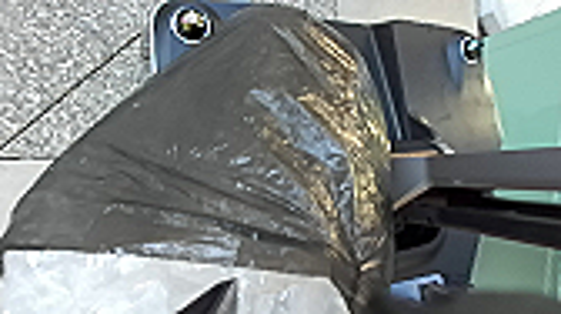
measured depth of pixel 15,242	6.1 in
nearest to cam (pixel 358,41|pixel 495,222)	pixel 495,222
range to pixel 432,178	11.7 in
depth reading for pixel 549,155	8.1 in
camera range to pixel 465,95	23.7 in
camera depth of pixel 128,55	26.6 in
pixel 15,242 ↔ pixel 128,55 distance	24.5 in
